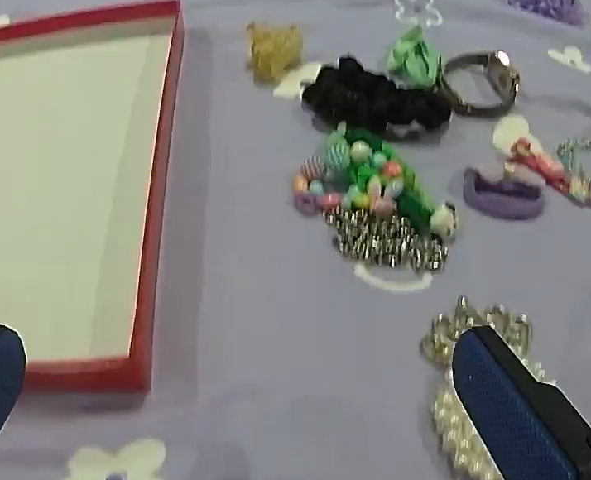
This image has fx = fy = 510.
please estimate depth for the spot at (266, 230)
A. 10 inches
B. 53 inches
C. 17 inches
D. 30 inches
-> A
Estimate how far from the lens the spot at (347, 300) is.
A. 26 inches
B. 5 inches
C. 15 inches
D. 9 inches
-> D
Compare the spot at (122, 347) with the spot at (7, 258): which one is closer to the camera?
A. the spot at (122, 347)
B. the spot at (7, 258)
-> A
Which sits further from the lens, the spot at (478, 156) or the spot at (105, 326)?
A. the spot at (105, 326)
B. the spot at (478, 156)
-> B
